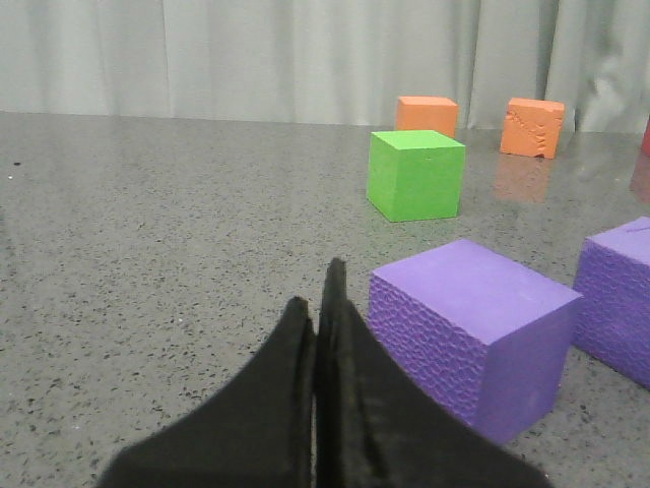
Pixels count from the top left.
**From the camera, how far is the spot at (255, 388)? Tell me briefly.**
Around 7.7cm.

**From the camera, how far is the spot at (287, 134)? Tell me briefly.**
Around 67.9cm.

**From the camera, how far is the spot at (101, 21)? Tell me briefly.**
Around 69.7cm.

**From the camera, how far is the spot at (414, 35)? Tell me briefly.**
Around 70.2cm.

